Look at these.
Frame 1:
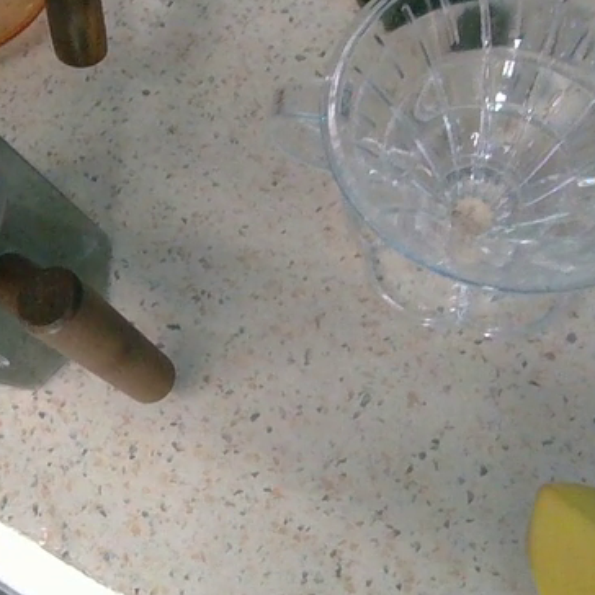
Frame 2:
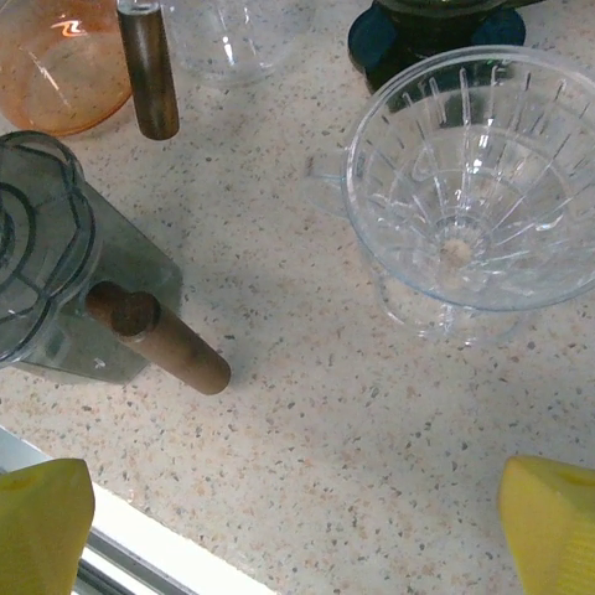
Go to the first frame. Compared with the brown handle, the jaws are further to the right in the image.
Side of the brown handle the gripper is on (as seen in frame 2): right
